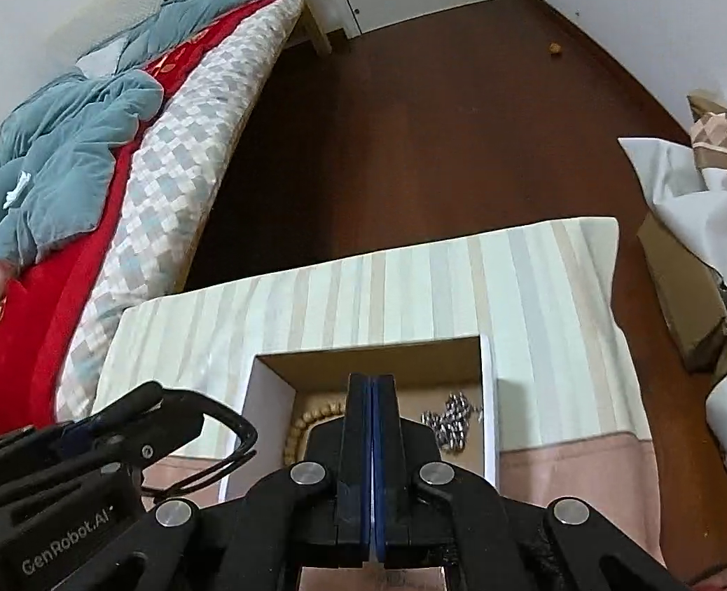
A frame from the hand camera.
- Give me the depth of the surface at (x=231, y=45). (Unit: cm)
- approximately 109.6cm
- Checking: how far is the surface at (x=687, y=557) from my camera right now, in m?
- approximately 0.452m
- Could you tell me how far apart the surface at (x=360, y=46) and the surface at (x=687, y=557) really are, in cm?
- approximately 228.0cm
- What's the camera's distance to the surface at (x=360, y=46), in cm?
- approximately 190.5cm
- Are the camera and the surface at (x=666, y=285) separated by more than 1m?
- no
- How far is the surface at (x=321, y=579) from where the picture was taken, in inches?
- approximately 10.9in
